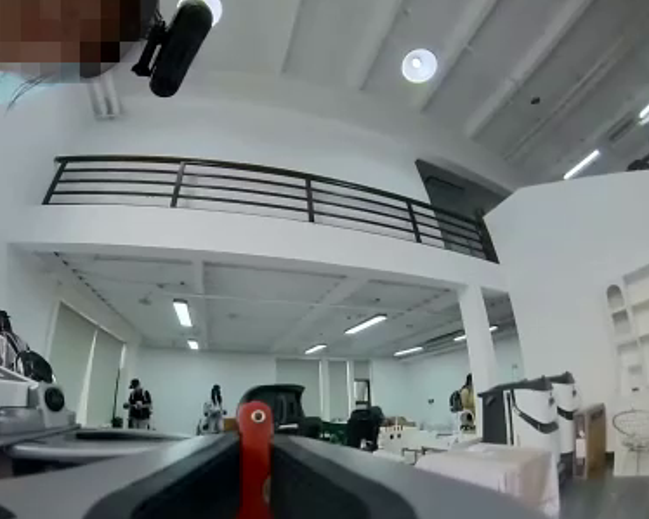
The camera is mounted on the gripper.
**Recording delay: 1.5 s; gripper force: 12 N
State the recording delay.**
The recording delay is 1.5 s.

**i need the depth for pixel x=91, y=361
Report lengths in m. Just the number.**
2.93

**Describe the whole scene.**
This is a wide, low view of a bright white indoor space with a high ceiling and an upper level edged by a dark railing. Below it is a lit work area with assorted equipment and cluttered tables. A red part stands up in the foreground between grey and black surfaces.

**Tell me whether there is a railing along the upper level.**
Yes, a dark railing runs along the upper level.

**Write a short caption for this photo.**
White two-level workspace with a dark balcony railing

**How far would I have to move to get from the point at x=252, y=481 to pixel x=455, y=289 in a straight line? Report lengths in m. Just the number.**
3.71

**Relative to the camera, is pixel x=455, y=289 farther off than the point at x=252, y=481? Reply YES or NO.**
YES

